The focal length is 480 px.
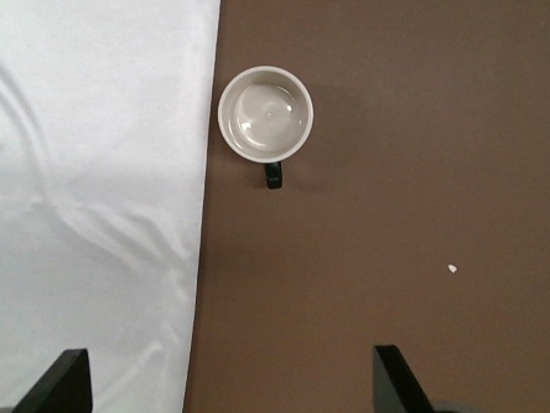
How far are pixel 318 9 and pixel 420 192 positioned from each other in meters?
0.241

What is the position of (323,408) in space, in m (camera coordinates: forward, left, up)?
(0.610, -0.060, -0.250)

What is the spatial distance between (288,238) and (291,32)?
239 millimetres

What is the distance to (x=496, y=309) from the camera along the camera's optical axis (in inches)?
22.79

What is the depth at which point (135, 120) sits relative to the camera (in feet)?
1.841

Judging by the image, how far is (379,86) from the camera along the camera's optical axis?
0.543 metres

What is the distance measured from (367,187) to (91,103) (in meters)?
0.342

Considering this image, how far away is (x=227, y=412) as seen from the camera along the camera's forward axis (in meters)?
0.617

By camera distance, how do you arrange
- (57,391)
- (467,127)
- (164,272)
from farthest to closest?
1. (164,272)
2. (467,127)
3. (57,391)

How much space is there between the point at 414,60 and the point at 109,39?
35.3 centimetres

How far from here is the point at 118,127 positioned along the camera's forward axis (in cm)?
56.3

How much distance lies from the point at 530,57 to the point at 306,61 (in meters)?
0.250

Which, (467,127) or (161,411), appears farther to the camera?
(161,411)

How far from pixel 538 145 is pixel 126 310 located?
0.526 m

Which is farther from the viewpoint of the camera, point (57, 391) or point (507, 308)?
point (507, 308)

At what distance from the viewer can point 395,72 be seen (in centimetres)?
53.9

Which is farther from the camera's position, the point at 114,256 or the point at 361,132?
the point at 114,256

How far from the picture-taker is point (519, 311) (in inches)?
22.77

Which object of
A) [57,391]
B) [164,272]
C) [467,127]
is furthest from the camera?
[164,272]

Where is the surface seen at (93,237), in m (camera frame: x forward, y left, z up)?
(0.586, 0.223, -0.038)

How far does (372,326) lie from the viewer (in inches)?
23.21

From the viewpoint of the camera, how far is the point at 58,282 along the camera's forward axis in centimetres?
59.8

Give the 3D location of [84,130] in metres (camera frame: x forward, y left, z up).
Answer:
(0.565, 0.229, 0.091)
